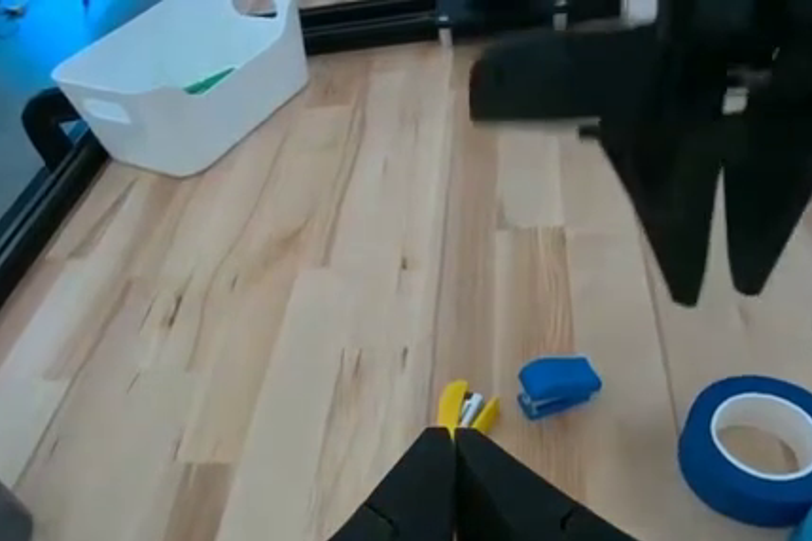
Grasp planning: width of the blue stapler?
0.027 metres
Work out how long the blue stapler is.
0.038 metres
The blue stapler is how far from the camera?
0.298 metres
